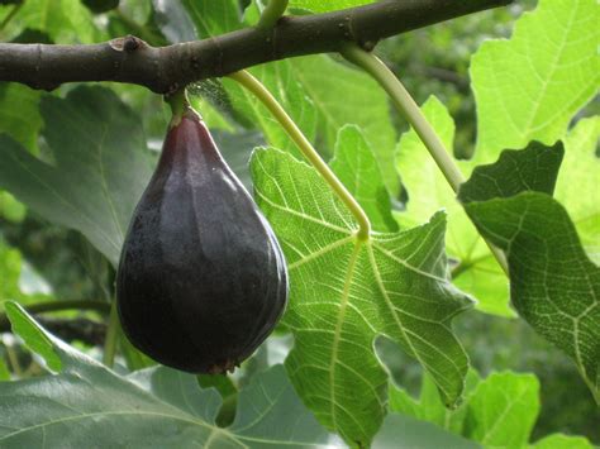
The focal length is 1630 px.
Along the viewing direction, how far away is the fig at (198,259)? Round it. 41cm
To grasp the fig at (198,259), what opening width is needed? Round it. 4cm
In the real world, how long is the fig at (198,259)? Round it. 7cm
